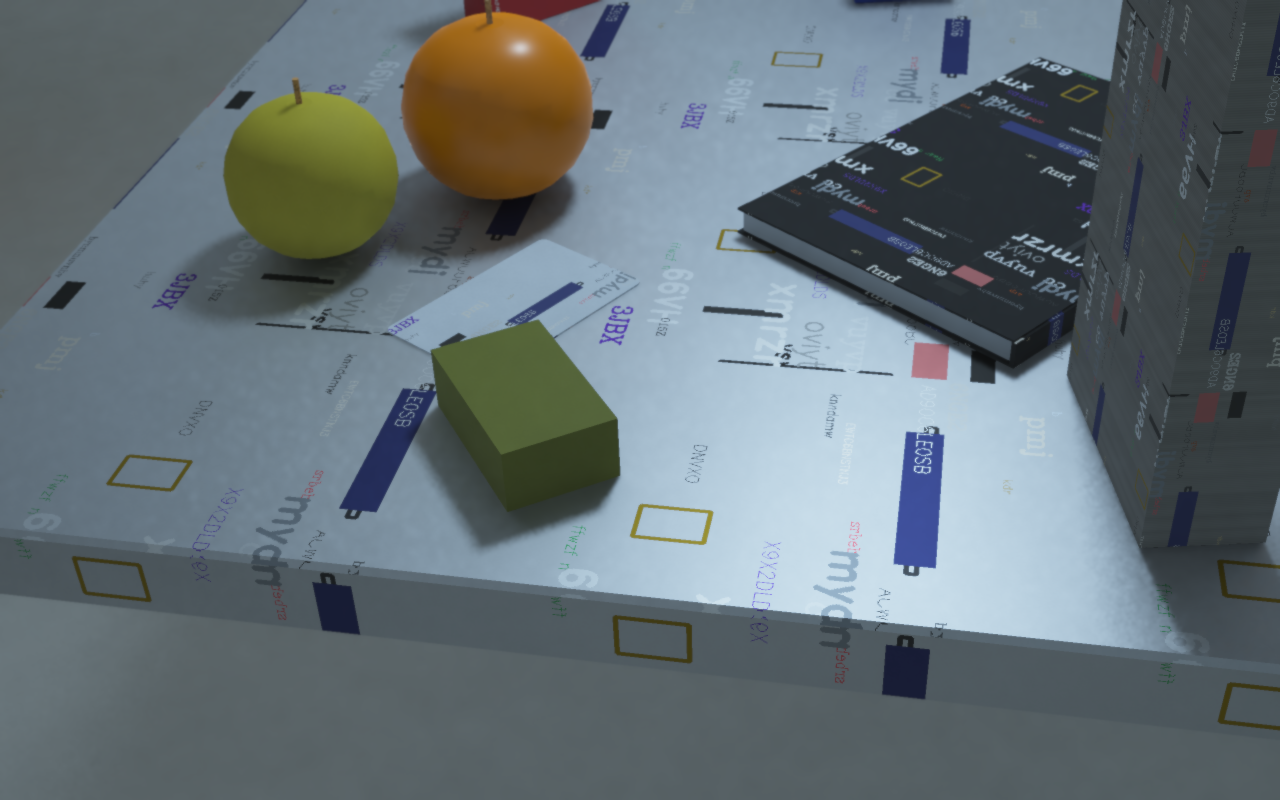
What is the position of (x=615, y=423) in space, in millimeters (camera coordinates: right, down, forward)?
(-8, 8, 511)

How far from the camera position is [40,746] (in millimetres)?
1422

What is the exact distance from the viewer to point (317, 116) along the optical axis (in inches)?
24.05

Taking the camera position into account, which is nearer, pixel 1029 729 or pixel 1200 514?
pixel 1200 514

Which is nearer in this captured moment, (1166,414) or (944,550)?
(1166,414)

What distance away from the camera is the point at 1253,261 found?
42.7 centimetres

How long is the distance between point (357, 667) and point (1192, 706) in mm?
1124

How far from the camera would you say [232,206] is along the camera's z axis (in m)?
0.624

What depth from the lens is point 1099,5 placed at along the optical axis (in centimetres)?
82.6

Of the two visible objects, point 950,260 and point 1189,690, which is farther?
point 950,260

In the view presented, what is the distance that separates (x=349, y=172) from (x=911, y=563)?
0.876 ft

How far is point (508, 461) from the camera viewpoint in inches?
19.69

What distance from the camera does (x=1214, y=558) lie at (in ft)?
1.581

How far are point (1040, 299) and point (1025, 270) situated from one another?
0.020 meters

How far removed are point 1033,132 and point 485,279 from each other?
0.813ft

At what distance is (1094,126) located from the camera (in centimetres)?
69.0

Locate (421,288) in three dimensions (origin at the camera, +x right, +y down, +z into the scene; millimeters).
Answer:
(-85, -44, 624)
